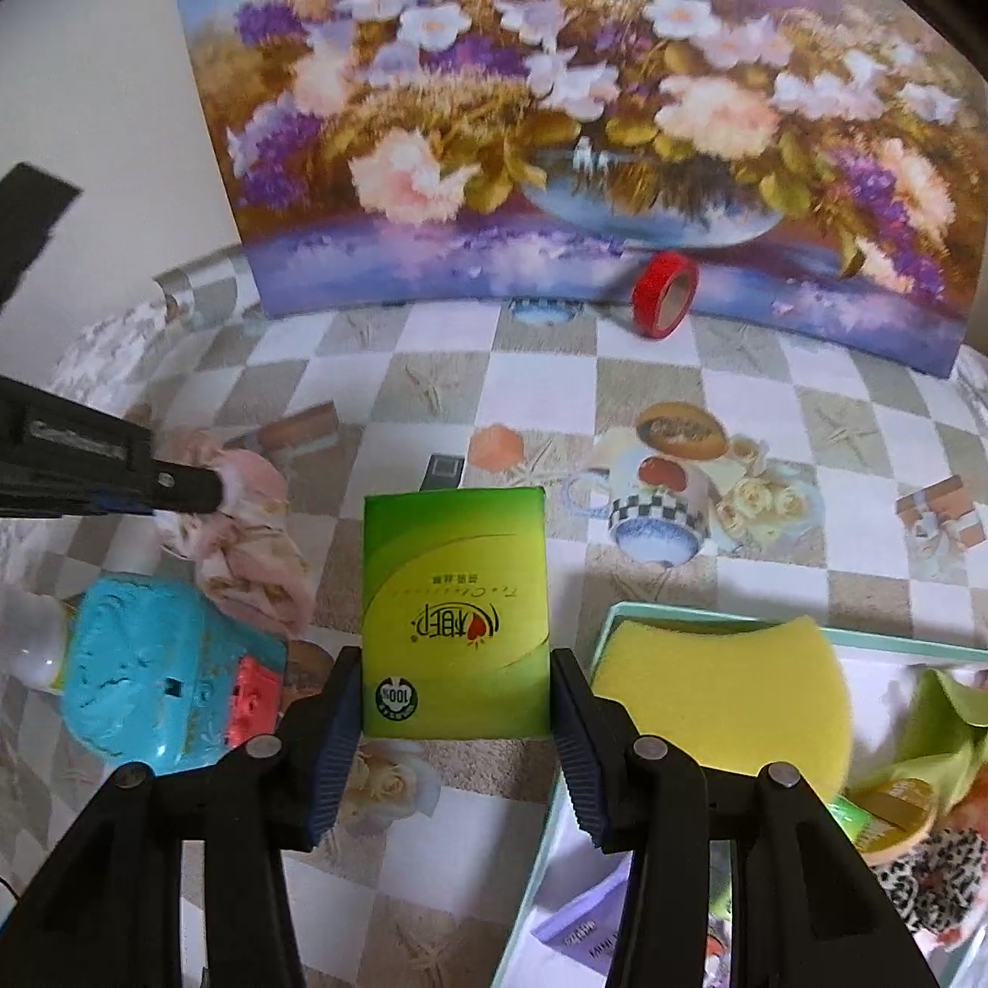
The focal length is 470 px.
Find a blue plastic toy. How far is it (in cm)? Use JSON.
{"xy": [162, 685], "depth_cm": 14.0}
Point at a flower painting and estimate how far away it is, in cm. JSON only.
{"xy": [595, 153], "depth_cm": 20.1}
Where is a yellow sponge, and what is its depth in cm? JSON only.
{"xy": [724, 700], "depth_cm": 13.1}
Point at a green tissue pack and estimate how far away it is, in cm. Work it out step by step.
Pixel: (456, 609)
Edge pixels: (452, 490), (456, 739)
Size in the image = √((456 - 452)² + (739 - 490)²) = 249 px
Real size ≈ 6.1 cm
Distance = focal length × real size / size in the image = 470 × 6.1 / 249 = 11.5 cm
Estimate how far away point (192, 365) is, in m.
0.36
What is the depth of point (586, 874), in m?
0.15
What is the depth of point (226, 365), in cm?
34.3
